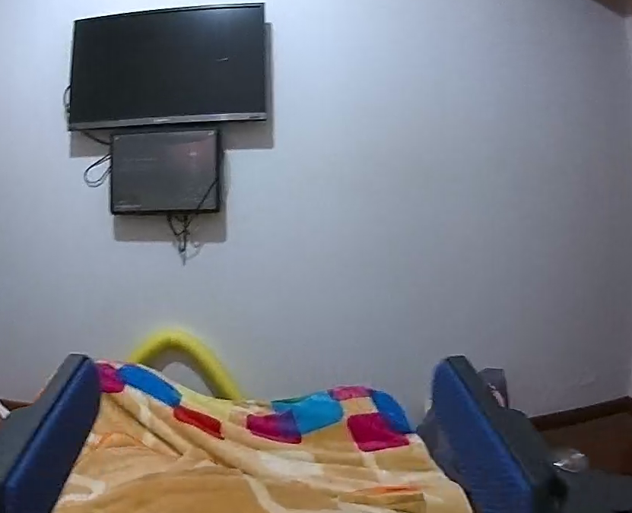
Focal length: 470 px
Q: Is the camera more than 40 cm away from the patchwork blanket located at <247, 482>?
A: Yes
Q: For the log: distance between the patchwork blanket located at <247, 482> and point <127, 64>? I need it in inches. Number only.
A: 57
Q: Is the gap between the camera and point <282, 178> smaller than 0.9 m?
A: No
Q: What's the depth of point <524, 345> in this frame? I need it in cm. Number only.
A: 181
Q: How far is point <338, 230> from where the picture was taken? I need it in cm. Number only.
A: 168
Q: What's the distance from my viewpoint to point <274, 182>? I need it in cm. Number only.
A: 164
